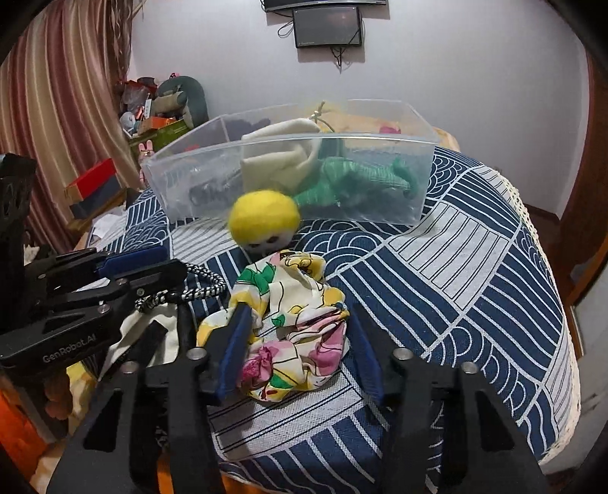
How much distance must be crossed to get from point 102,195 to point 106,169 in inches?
5.04

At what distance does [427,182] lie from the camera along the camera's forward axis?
0.443 feet

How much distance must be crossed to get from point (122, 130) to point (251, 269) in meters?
1.911

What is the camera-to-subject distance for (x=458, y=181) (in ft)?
0.565

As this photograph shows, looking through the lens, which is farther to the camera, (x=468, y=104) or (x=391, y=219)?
(x=468, y=104)

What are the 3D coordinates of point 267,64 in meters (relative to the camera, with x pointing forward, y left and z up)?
(1.159, 0.197, 1.226)

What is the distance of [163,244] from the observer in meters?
0.211

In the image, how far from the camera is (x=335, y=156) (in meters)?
0.140

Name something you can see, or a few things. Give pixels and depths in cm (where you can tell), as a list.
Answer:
- clear plastic bin [380,198]
- floral fabric scrunchie [293,323]: 10.3 cm
- yellow plush ball [264,217]: 14.0 cm
- green cloth [353,175]: 14.8 cm
- table [475,285]: 11.5 cm
- cream cloth [281,152]: 14.7 cm

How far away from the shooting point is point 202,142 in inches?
10.08

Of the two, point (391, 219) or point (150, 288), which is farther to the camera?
point (391, 219)

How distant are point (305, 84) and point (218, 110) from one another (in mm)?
692

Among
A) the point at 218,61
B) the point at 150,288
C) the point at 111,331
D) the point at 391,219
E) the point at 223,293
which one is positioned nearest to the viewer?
the point at 111,331

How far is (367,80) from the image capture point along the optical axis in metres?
1.098

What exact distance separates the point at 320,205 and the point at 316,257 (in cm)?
5.9

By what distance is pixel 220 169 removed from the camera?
169mm

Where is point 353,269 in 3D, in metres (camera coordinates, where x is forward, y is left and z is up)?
(0.145, -0.035, -0.011)

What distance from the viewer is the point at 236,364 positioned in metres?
0.079
